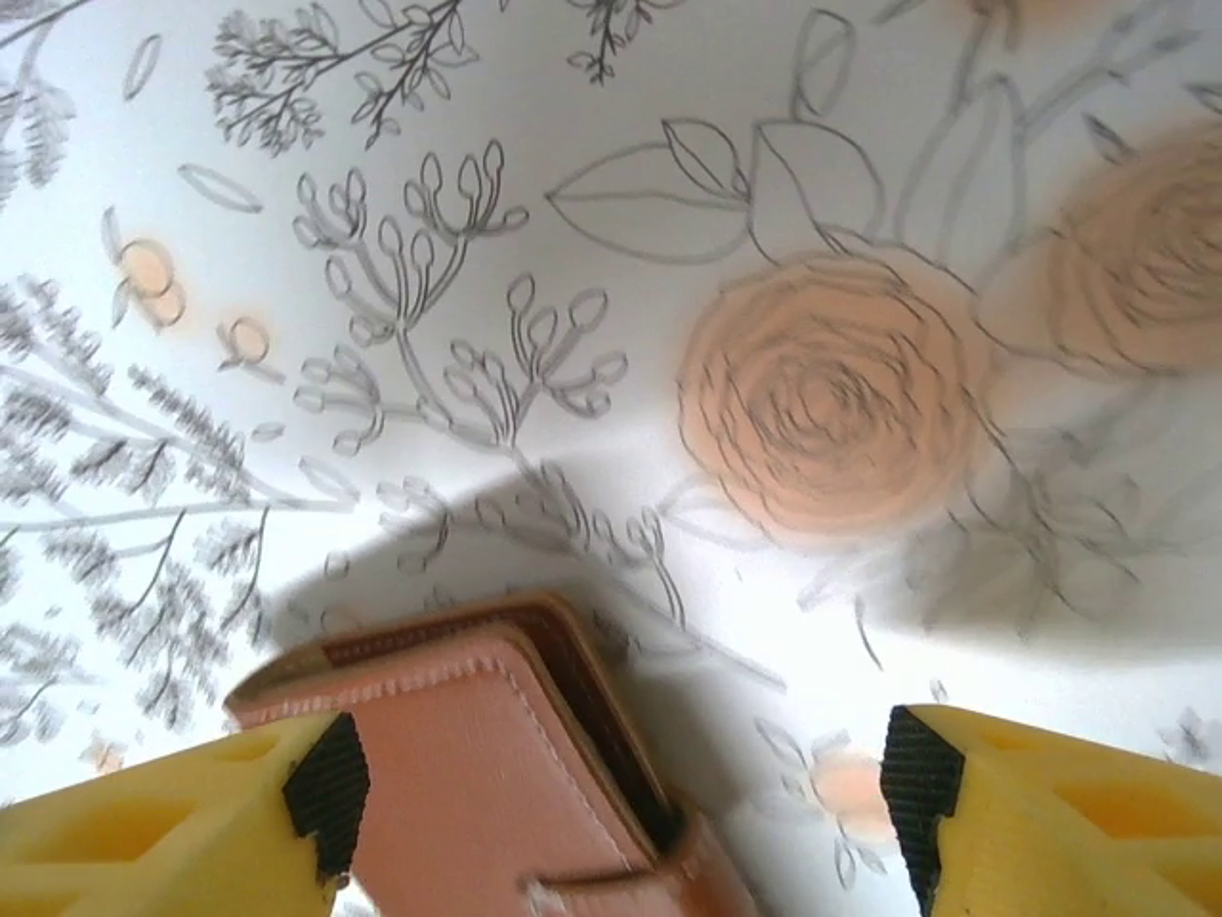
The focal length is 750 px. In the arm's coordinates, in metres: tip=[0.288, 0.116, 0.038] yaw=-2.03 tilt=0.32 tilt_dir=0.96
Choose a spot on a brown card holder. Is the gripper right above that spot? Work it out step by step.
Brown card holder: pixel (485, 753)
Where the gripper would land: (676, 621)
Gap right in the picture ≈ -0.026 m
Gap up in the picture ≈ -0.016 m
Picture right, in the arm's axes = (cos(yaw), sin(yaw)) = (cos(-2.03), sin(-2.03)) = (-0.443, -0.896)
Picture up, in the arm's axes = (-sin(yaw), cos(yaw)) = (0.896, -0.443)
Move = gap right × picture right + gap up × picture up = -0.026 × (-0.443, -0.896) + (-0.016) × (0.896, -0.443) = (-0.003, 0.030) m
New position = tip + move = (0.288, 0.116) + (-0.003, 0.030) = (0.285, 0.146) m
Distance to move = √((-0.003)² + 0.030²) = 0.030 m
Lined up (within 0.02 m)? 0.030 ≥ 0.02, so no
